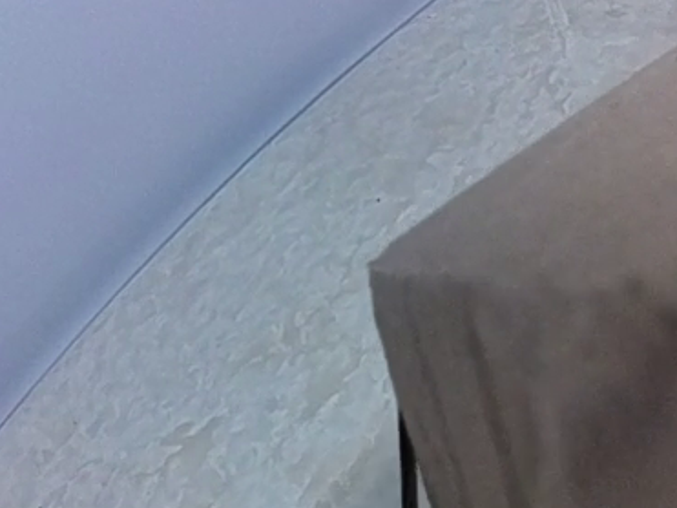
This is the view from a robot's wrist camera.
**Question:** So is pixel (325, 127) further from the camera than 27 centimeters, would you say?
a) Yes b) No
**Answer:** a

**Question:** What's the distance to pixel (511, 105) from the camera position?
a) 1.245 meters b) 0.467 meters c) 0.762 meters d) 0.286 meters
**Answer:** b

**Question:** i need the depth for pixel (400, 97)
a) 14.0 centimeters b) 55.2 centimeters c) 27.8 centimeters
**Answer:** b

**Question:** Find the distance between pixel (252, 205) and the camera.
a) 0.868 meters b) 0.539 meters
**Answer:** b

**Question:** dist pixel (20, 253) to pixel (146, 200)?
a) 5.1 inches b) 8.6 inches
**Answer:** a

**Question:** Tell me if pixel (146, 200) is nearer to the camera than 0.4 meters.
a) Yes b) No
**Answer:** b

